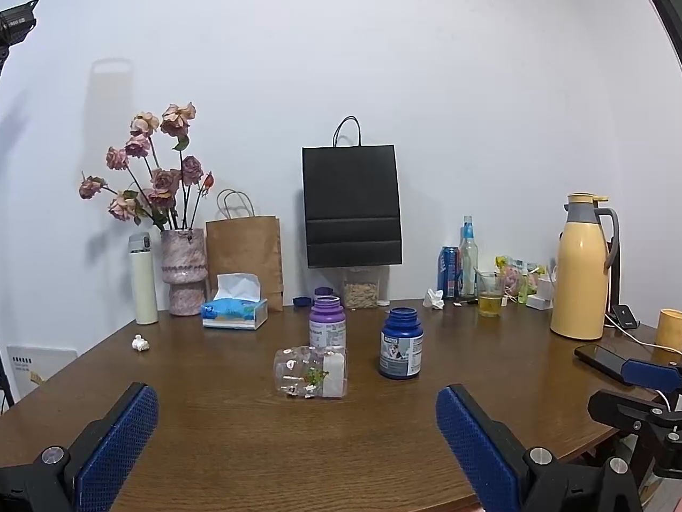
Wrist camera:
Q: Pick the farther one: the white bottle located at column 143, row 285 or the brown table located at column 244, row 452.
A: the white bottle
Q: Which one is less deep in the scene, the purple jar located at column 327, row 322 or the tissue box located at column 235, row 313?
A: the purple jar
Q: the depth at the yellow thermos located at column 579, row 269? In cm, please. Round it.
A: 49 cm
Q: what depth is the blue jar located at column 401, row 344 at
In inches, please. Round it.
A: 18 in
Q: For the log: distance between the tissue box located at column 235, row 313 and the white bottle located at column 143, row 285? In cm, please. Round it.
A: 27 cm
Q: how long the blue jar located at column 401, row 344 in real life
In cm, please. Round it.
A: 11 cm
